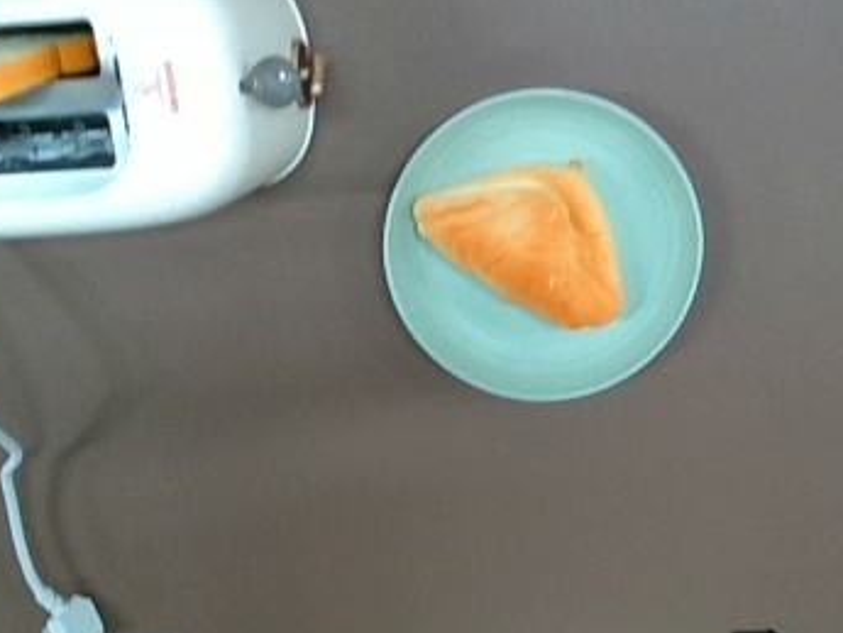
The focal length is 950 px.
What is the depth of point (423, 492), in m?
0.660
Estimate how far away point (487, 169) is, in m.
0.593
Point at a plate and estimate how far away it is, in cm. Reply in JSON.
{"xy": [487, 338], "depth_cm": 62.0}
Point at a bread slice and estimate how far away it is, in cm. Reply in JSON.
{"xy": [524, 228], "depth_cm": 56.1}
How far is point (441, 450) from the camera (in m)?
0.651
